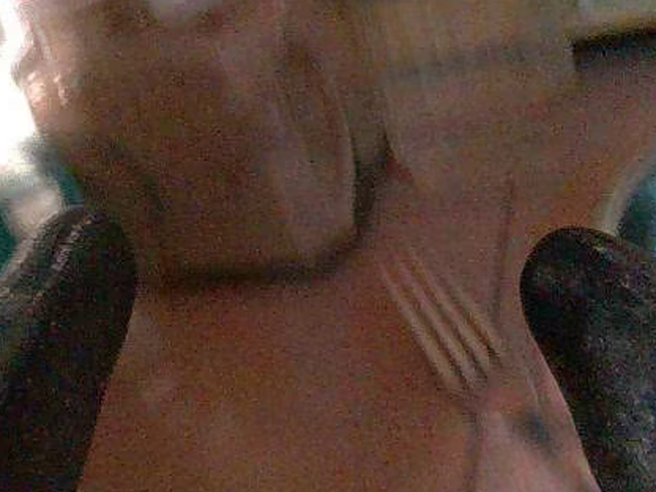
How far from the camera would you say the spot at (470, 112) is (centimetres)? 29.0 centimetres from the camera.
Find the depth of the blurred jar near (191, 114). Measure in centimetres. It's roughly 22.3 centimetres from the lens.
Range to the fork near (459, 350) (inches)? Its depth is about 8.5 inches.
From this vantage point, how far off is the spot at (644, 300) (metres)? 0.077 metres or so.
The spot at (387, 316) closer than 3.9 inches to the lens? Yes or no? No
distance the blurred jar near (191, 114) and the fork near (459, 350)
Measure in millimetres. Estimated: 124 millimetres.
